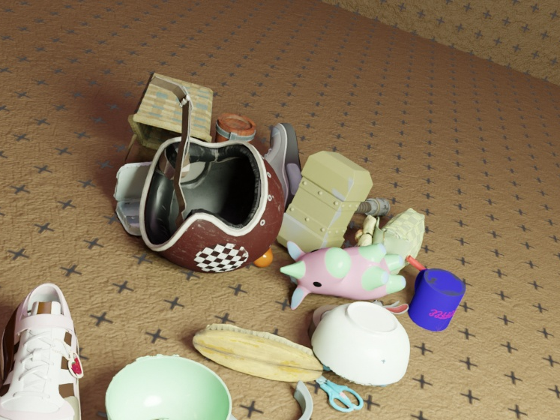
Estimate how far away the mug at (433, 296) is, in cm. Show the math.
Edge pixels: (447, 270), (420, 326)
True size across the line of sight ~ 11.4 cm
Apparent size = sqrt((447 - 420)**2 + (326 - 270)**2) = 62 px
Focal length ~ 690 px
Depth = focal length * true size / apparent size = 690 * 11.4 / 62 = 126.9 cm
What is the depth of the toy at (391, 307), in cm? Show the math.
Edge pixels: (372, 300), (406, 311)
True size across the line of sight ~ 6.3 cm
Apparent size = sqrt((406 - 372)**2 + (311 - 300)**2) = 36 px
Depth = focal length * true size / apparent size = 690 * 6.3 / 36 = 120.8 cm
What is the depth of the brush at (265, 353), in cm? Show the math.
Edge pixels: (193, 337), (323, 370)
True size across the line of sight ~ 19.8 cm
Apparent size = sqrt((323 - 193)**2 + (370 - 337)**2) = 134 px
Depth = focal length * true size / apparent size = 690 * 19.8 / 134 = 102.0 cm
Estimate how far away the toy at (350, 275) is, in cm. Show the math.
Edge pixels: (280, 270), (405, 264)
True size across the line of sight ~ 21.9 cm
Apparent size = sqrt((405 - 280)**2 + (270 - 264)**2) = 125 px
Depth = focal length * true size / apparent size = 690 * 21.9 / 125 = 120.9 cm
